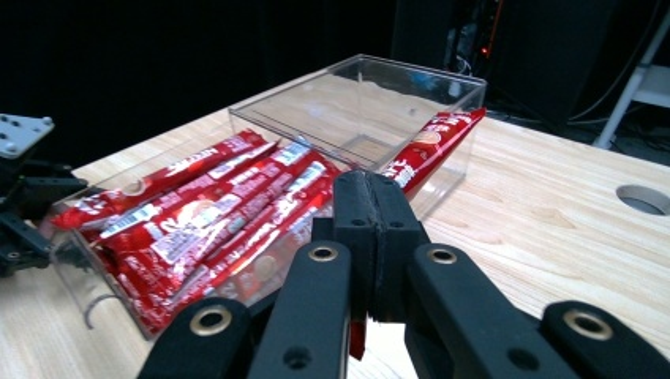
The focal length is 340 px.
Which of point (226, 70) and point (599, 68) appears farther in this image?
point (599, 68)

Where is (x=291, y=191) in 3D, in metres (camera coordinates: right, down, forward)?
(-0.028, 0.002, 0.227)

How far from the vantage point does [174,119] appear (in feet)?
4.295

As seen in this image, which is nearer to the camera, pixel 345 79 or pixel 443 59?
pixel 345 79

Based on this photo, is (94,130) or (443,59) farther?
(443,59)

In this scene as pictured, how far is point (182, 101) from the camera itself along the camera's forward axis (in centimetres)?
131.0

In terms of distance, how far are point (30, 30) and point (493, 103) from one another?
1.983 m

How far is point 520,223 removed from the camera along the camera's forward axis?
331mm

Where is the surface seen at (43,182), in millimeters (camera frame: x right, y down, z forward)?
(-254, -6, 298)

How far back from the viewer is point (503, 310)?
5.6cm

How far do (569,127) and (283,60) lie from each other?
151.1 centimetres

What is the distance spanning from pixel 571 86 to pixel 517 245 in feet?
5.017

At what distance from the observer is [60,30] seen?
0.959 meters

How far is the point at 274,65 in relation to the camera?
154.9 cm

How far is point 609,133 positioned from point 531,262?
5.550 feet

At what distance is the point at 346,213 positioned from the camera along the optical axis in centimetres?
8.7

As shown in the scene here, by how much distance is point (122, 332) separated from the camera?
0.839ft

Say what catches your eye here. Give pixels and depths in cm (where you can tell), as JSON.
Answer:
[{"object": "held packet", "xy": [430, 147]}, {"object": "box", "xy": [372, 89], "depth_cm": 42.5}]
